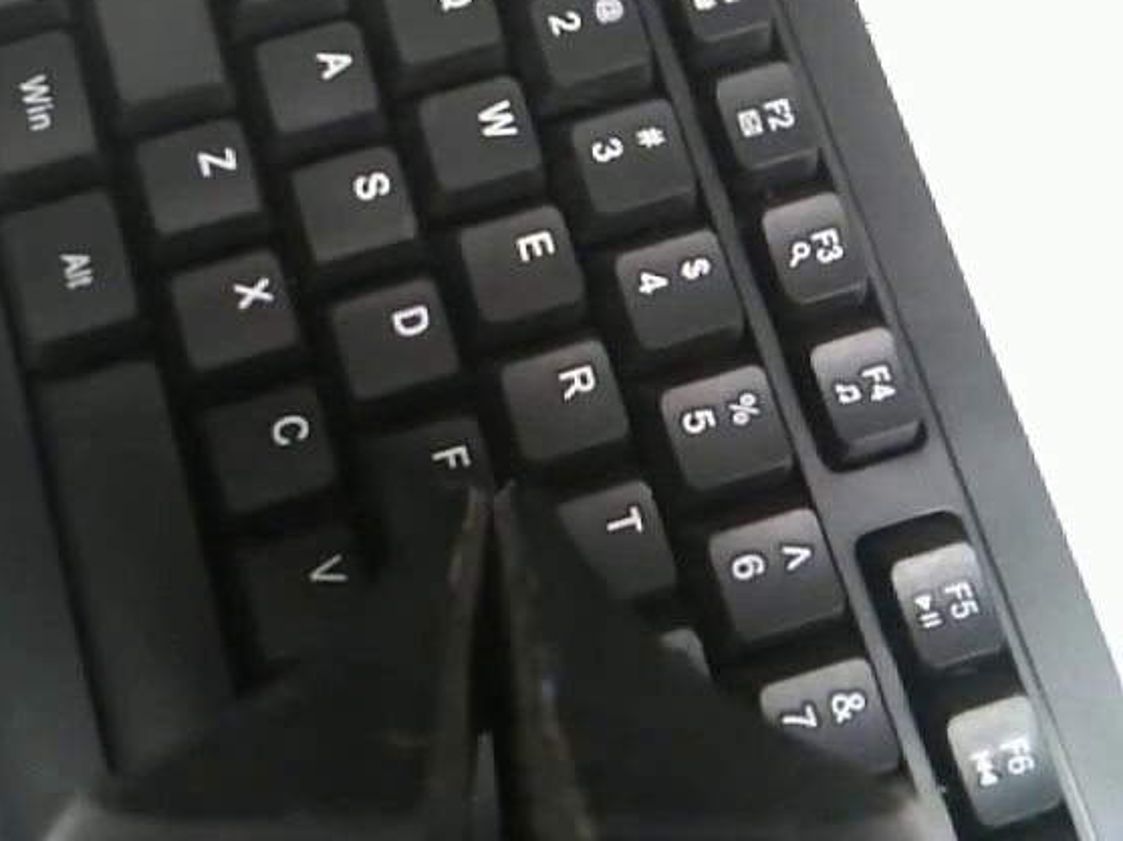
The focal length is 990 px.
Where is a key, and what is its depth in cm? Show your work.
Position in the image: (126, 519)
Edge pixels: (71, 579), (203, 550)
Apparent size = √((203 − 71)² + (579 − 550)²) = 135 px
Real size ≈ 1.7 cm
Depth = focal length × real size ÷ apparent size = 990 × 1.7 ÷ 135 = 12.5 cm
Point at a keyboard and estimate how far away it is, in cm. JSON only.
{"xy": [279, 192], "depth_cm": 13.5}
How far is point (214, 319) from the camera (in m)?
0.131
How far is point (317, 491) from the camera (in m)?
0.127
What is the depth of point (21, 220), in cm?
13.4
